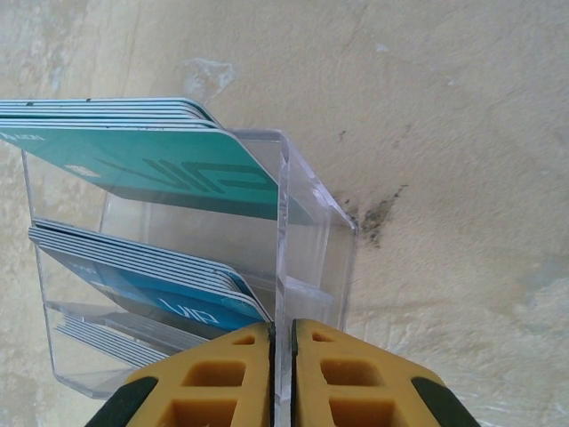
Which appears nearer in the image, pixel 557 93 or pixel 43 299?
pixel 557 93

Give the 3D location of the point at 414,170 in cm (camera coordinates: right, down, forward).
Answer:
(4.7, -1.5, 12.4)

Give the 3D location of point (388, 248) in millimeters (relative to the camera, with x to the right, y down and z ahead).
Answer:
(39, 14, 128)

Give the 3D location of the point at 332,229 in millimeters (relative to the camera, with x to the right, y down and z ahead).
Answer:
(20, 7, 138)

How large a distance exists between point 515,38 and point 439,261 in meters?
0.076

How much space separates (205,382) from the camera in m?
0.072

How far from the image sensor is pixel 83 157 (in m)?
0.109

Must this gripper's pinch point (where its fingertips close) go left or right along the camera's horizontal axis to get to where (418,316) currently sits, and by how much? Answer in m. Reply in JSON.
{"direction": "right", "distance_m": 0.048}

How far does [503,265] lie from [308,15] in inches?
4.62

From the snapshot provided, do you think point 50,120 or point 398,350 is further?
point 398,350

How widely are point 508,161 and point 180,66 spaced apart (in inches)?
5.74

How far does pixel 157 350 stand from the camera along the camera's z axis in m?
0.111

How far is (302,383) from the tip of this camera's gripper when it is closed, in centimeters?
3.1

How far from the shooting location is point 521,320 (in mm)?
111

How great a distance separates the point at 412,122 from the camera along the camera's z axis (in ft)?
0.407

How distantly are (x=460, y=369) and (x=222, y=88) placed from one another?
0.480ft

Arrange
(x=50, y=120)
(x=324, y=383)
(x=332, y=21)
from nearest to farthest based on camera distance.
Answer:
(x=324, y=383) → (x=50, y=120) → (x=332, y=21)

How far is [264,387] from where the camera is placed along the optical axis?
0.061 meters

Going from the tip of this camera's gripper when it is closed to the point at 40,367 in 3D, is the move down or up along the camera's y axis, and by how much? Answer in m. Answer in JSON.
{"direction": "down", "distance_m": 0.066}

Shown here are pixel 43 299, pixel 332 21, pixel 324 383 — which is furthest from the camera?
pixel 43 299

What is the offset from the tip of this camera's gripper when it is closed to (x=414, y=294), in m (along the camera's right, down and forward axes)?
(0.047, -0.004, 0.031)

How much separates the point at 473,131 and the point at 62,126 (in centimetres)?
12.3

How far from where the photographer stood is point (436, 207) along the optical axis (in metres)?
0.121

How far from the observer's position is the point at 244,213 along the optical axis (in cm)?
14.7

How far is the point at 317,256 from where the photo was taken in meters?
0.137

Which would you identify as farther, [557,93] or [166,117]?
[557,93]

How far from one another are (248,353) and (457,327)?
8.2 cm
